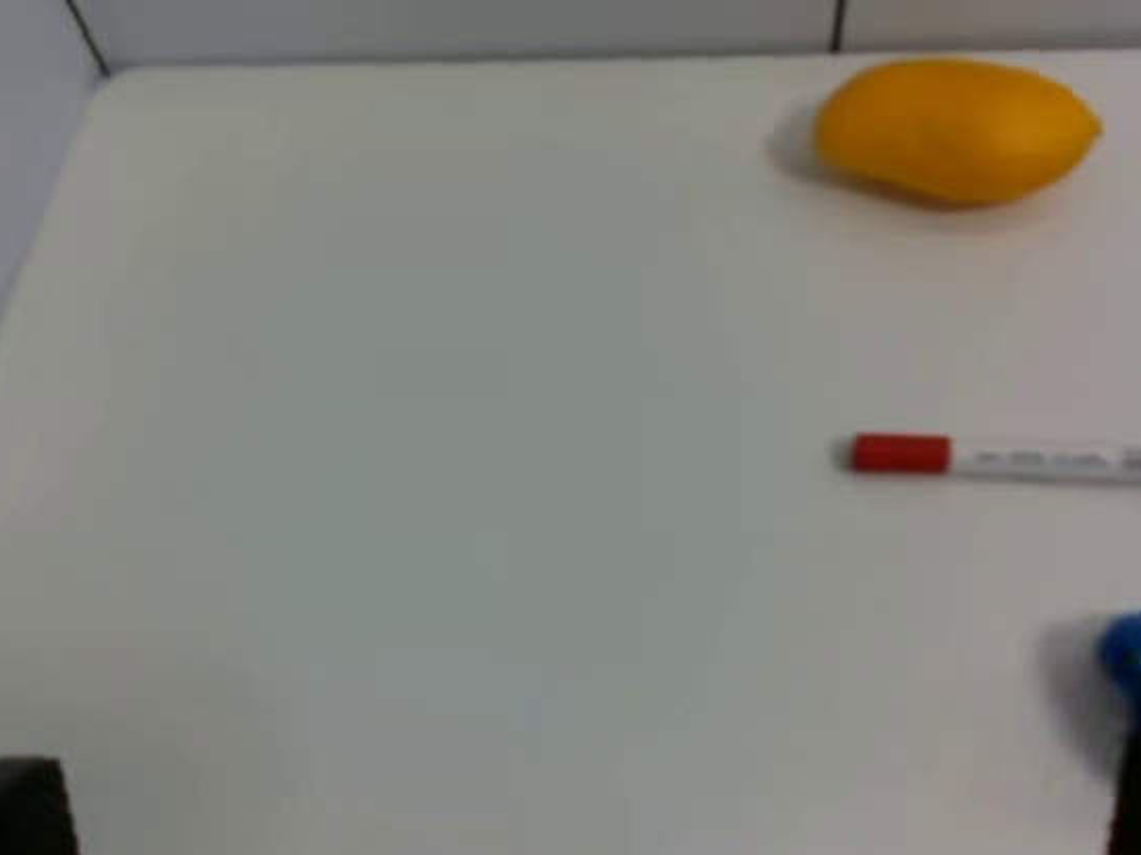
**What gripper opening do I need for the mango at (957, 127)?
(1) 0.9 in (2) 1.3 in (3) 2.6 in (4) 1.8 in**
3

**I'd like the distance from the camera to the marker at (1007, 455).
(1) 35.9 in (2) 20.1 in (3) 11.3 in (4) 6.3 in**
2

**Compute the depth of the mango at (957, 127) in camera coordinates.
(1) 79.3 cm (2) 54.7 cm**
2

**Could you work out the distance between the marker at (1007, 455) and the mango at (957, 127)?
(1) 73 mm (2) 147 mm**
2

